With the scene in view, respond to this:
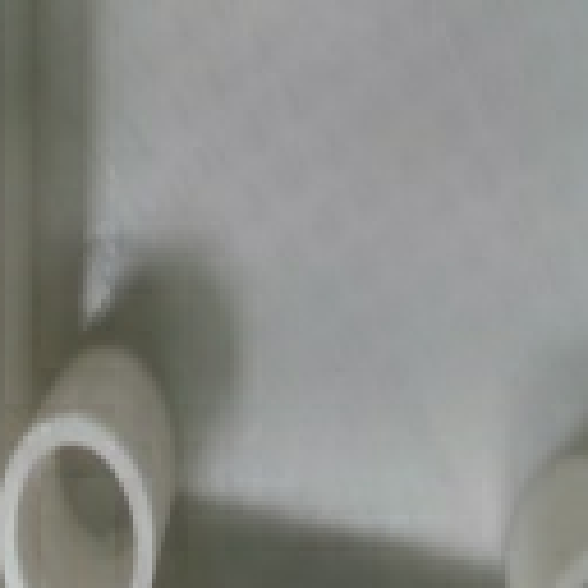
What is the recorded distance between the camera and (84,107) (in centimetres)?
16.2

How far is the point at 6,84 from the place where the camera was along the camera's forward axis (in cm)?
14.9

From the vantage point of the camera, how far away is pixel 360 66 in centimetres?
15.9

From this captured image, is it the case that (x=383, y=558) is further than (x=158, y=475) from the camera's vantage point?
Yes

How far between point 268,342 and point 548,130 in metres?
0.07

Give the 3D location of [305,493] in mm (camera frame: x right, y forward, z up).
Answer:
(3, 174, -27)

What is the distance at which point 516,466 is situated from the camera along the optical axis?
0.17 m

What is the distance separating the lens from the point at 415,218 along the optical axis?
164 millimetres

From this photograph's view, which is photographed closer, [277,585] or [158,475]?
[158,475]

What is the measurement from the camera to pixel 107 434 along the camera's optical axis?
0.475 ft

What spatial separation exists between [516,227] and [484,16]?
0.091ft

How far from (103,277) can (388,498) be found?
73 mm

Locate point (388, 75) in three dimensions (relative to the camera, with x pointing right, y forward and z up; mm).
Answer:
(21, 159, 27)

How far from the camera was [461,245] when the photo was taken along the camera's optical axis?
0.16 m

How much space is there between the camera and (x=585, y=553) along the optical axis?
0.15 m

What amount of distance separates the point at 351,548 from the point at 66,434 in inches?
2.73

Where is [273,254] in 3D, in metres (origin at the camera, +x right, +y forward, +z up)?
(-0.005, 0.166, 0.005)

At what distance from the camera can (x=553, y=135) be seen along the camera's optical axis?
0.16 meters

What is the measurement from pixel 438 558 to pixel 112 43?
102mm

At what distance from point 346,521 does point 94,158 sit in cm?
7.6
